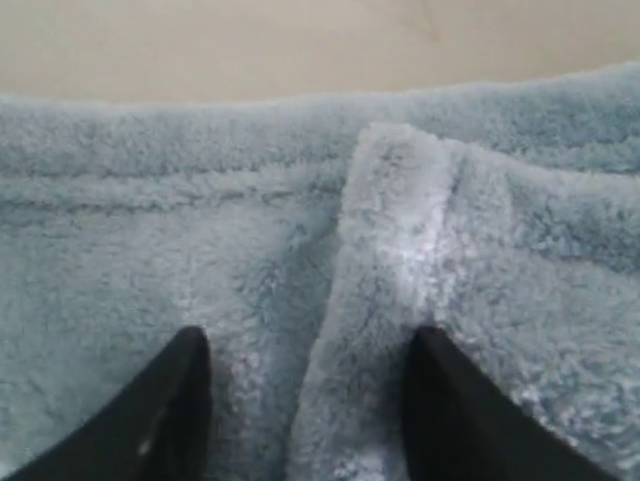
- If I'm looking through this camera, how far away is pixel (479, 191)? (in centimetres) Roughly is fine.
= 12
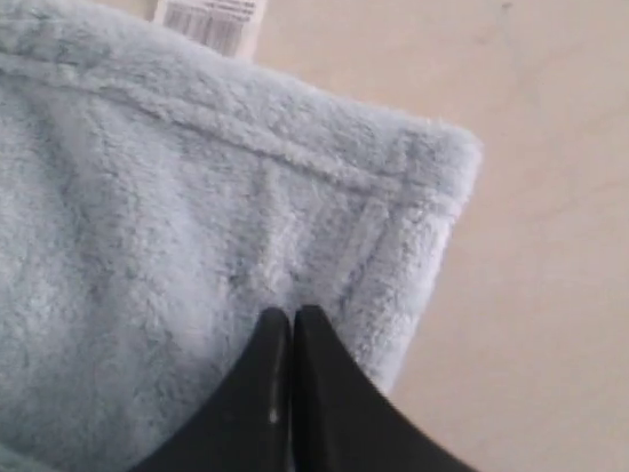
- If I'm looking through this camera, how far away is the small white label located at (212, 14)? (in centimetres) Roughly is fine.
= 16
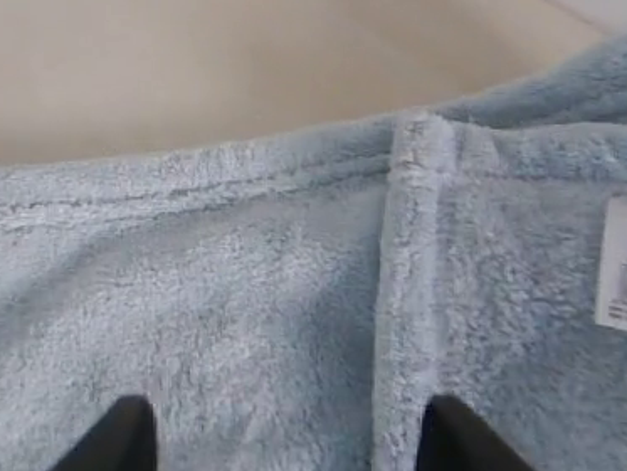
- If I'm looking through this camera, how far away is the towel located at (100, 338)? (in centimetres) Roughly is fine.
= 23
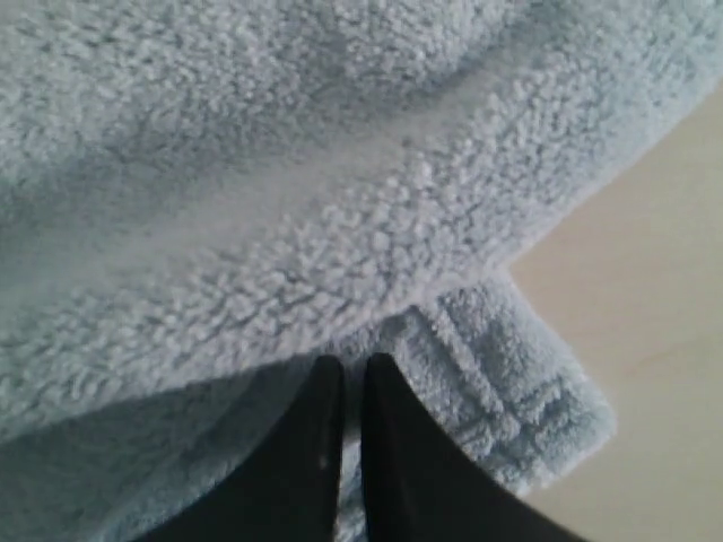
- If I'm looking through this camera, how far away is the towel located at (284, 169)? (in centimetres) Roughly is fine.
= 11
